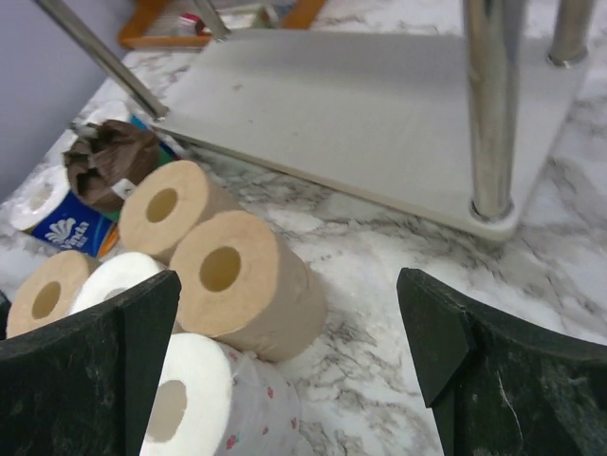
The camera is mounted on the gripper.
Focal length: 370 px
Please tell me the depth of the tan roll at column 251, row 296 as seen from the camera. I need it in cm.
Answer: Roughly 28.2 cm.
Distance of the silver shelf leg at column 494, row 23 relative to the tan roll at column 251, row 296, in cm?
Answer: 22.2 cm
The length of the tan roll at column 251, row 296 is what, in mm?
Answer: That's around 150 mm.
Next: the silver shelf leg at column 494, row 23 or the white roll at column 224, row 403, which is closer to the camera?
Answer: That would be the silver shelf leg.
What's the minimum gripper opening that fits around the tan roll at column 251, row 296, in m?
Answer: Best guess: 0.092 m.
